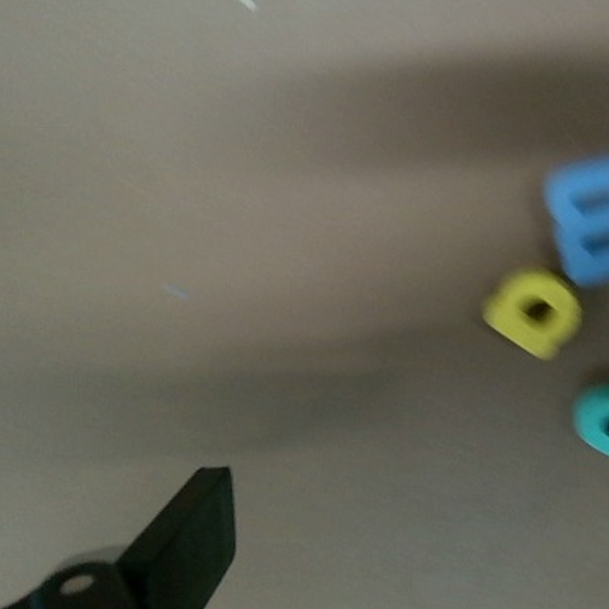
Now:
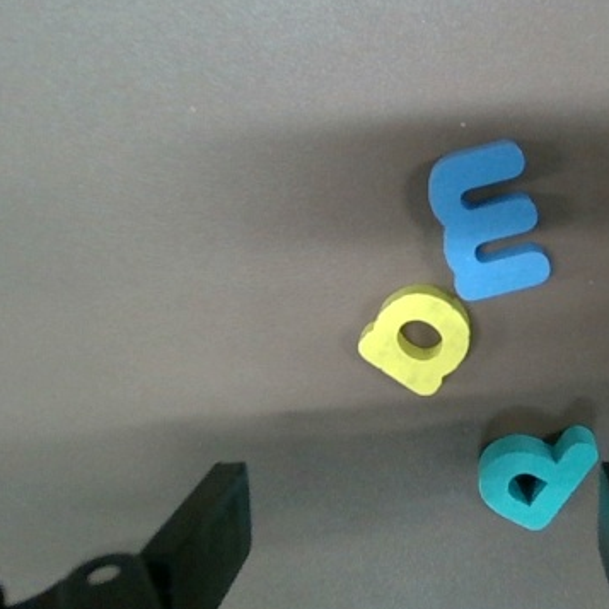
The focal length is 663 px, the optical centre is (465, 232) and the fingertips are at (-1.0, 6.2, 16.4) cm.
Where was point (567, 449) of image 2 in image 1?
out of view
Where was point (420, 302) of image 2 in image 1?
[537, 283]
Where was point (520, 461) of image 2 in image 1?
out of view
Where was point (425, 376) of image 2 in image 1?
[541, 343]
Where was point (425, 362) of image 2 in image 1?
[541, 332]
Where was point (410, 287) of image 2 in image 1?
[528, 267]
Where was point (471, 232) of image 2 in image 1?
[581, 230]
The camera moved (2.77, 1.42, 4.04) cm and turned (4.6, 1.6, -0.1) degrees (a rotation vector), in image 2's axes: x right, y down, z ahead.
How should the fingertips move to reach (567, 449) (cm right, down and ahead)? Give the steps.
In image 1: out of view, so can't triangulate
Estimated depth ≈ 17.7 cm
Right of the camera = (x - centre x) * depth / focal length = (567 - 465) * 17.7 / 663 = 2.7 cm
Down from the camera = (y - centre y) * depth / focal length = (449 - 232) * 17.7 / 663 = 5.8 cm
From the fingertips = (right, down, depth) - fingertips = (2.7, 5.8, 17.7) - (-1.0, 6.2, 16.4) = (3.7, -0.4, 1.3) cm
Between the fingers? maybe
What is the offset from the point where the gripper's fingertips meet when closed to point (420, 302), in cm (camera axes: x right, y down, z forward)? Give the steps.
In image 1: (537, 283)
Lens distortion: small
With the camera's turn undone = (537, 283) rotated by (-4.6, -1.6, 0.1) degrees = (519, 337)
Shift in x = 519 - 420 = 99 px
Pixels from centre = 519 - 465 = 54 px
Depth = (focal length * move right - pixels from centre * move ahead) / shift = (663 * 2.77 - 54 * 4.04) / 99 = (1836.51 - 218.16) / 99 = 1618.35 / 99 = 16.3 cm
Right of the camera = (x - centre x) * depth / focal length = (420 - 465) * 16.3 / 663 = -1.1 cm
Down from the camera = (y - centre y) * depth / focal length = (302 - 232) * 16.3 / 663 = 1.7 cm
From the fingertips = (right, down, depth) - fingertips = (-1.1, 1.7, 16.3) - (-1.0, 6.2, 16.4) = (-0.1, -4.5, -0.1) cm
Between the fingers? no
